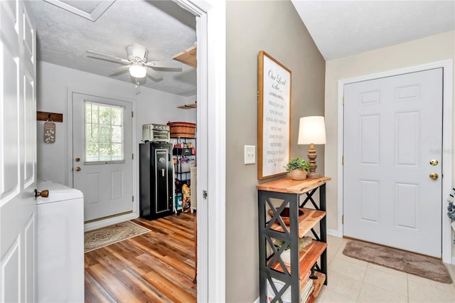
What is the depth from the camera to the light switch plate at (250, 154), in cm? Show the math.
Edge pixels: (249, 145), (249, 164)
Physical span across the view ≈ 13.1 cm
Span in pixels = 164 - 145 = 19 px
Focal length ≈ 210 px
Distance from the camera = focal length · physical span / span in pixels = 210 · 13.1 / 19 = 144.8 cm
